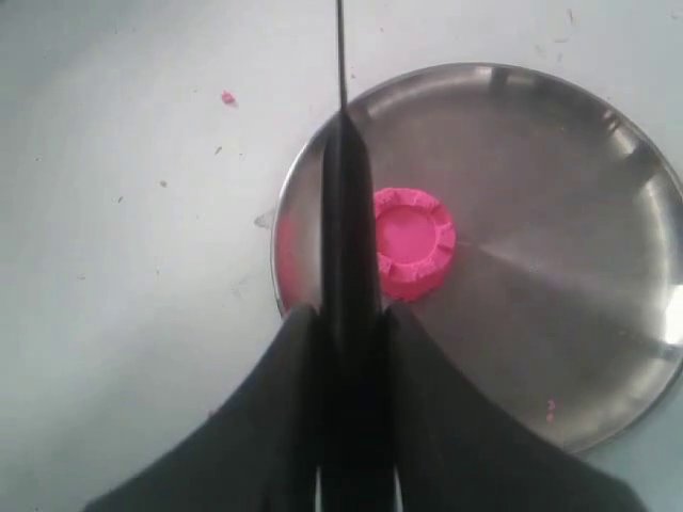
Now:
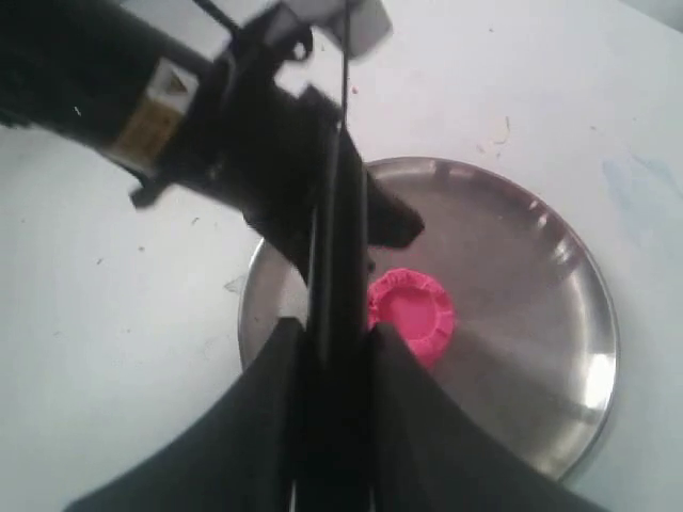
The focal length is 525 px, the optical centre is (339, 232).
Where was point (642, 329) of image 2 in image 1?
out of view
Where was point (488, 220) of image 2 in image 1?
[549, 134]
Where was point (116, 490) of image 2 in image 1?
on the gripper
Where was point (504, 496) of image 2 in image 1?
on the gripper
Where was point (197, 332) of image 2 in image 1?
[228, 271]
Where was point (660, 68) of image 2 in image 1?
out of view
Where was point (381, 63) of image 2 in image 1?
out of view
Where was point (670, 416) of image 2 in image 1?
out of view
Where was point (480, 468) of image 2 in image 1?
on the gripper
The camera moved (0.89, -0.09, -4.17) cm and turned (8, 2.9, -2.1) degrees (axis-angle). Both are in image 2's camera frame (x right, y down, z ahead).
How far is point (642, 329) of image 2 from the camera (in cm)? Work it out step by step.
Match in image 1: out of view, so can't triangulate
Depth ≈ 37.7 cm
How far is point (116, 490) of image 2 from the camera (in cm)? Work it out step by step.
Match in image 1: it moves with the camera, so can't triangulate
Depth ≈ 6.2 cm
